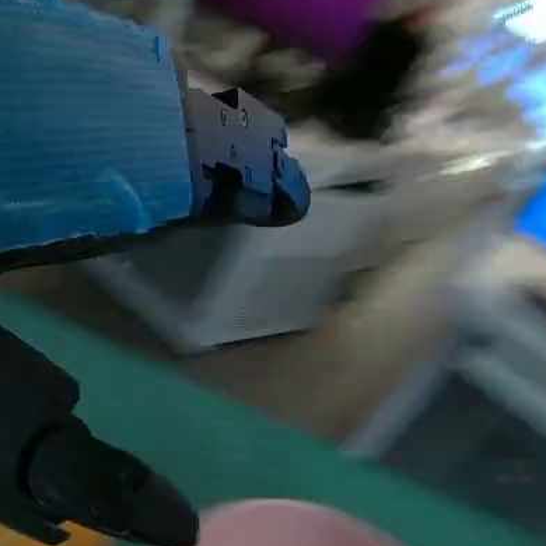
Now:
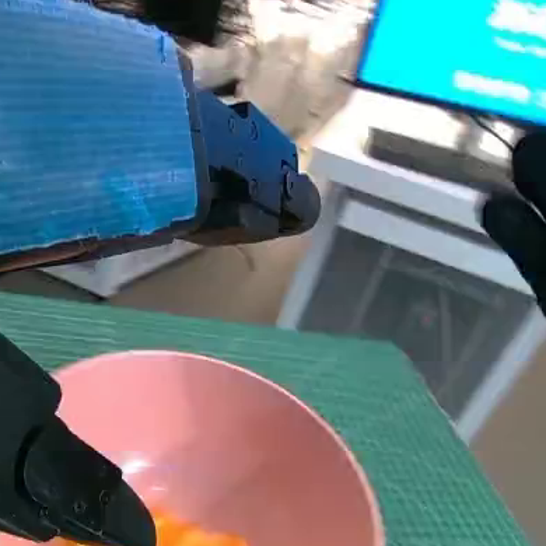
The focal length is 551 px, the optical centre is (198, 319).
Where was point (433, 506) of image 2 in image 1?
out of view
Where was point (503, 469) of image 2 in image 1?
out of view
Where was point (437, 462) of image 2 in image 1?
out of view
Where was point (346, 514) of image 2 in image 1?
out of view
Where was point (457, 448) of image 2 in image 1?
out of view
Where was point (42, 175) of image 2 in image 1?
on the gripper
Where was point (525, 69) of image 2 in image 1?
out of view
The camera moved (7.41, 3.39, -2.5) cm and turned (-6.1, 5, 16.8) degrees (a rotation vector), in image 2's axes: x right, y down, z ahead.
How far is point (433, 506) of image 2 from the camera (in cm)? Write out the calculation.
Match in image 1: out of view, so can't triangulate
Estimated depth ≈ 42.0 cm
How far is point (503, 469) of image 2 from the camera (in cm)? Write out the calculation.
Match in image 1: out of view, so can't triangulate
Estimated depth ≈ 148.9 cm
